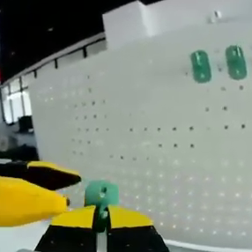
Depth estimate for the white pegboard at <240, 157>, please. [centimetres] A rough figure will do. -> 23
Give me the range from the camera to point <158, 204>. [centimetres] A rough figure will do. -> 31
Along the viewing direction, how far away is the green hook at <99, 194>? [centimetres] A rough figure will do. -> 12
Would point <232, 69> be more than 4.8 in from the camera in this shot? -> Yes
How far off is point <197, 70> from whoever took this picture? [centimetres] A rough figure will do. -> 24
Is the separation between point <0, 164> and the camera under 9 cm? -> No
